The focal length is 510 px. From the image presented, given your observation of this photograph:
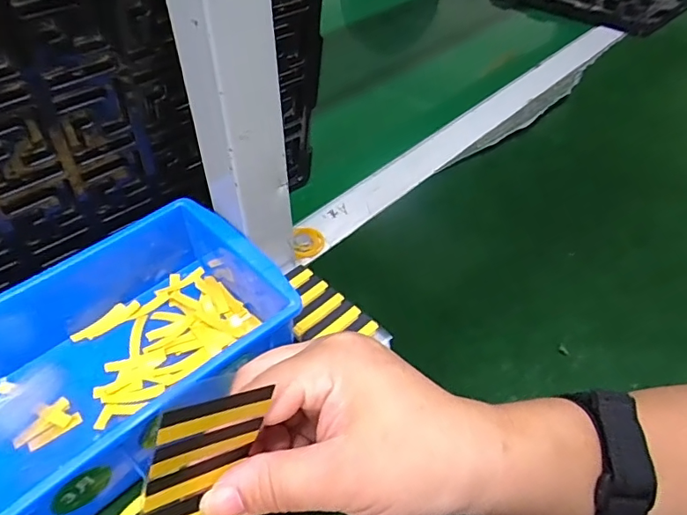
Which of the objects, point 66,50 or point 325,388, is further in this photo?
point 66,50

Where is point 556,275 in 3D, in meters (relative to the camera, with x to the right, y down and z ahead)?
(0.169, 0.014, 0.401)

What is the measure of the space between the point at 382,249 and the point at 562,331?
5.84 inches

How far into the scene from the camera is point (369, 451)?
0.591 ft

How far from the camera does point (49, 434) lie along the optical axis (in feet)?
1.026

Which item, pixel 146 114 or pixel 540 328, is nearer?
pixel 146 114

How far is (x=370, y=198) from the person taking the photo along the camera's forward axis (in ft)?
1.545

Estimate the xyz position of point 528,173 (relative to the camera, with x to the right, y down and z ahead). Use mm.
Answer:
(178, -81, 483)

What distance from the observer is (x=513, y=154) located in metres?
0.503

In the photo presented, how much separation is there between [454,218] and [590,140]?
0.194 meters

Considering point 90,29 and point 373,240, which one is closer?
point 90,29

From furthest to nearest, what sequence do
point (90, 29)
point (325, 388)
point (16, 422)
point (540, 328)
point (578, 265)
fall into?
point (578, 265), point (540, 328), point (16, 422), point (90, 29), point (325, 388)

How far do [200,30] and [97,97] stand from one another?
0.267 feet

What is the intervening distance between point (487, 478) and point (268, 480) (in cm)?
8.0

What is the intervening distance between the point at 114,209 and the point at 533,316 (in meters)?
0.307

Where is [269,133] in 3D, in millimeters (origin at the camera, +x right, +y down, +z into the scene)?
(-45, -76, 311)

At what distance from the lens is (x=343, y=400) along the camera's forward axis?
0.188 meters

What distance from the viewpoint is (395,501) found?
0.180 m

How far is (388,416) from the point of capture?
0.605 feet

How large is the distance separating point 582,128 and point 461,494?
0.456 m

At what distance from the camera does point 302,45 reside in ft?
1.218

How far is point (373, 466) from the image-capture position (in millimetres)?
179

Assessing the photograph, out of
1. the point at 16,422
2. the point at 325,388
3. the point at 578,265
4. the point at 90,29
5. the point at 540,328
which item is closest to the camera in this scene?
the point at 325,388
